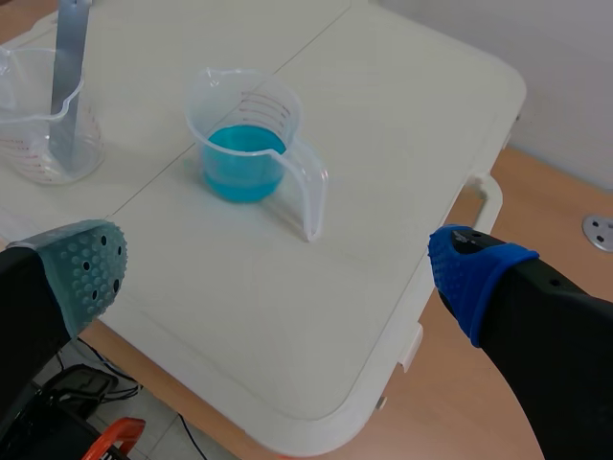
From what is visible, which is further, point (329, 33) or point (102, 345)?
point (329, 33)

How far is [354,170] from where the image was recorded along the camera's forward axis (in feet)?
1.268

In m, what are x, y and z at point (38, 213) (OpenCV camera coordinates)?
(-0.240, -0.013, 0.324)

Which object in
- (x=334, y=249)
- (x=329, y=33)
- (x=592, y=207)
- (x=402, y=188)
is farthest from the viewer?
(x=592, y=207)

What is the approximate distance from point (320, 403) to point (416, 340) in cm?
10.0

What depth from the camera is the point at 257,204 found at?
0.353 metres

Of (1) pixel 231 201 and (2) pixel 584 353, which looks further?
(1) pixel 231 201

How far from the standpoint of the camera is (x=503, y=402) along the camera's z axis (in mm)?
432

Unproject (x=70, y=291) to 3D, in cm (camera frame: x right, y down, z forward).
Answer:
(-5.8, 1.5, 8.8)

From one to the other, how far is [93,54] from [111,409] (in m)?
0.532

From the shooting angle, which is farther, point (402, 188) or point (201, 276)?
point (402, 188)

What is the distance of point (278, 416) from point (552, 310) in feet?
0.787

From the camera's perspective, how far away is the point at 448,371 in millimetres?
439

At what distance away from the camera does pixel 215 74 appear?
313mm

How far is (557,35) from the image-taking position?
22.65 inches

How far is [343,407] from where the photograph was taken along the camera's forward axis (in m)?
0.275

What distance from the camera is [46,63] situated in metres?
0.310

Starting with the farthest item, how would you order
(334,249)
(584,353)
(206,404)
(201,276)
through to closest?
1. (334,249)
2. (201,276)
3. (206,404)
4. (584,353)

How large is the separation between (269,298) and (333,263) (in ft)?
0.212

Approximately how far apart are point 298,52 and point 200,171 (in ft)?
0.705

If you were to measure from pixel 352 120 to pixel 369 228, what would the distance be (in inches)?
5.45

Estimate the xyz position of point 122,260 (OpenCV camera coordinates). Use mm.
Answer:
(-54, 9, 106)

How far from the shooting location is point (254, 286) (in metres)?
0.313
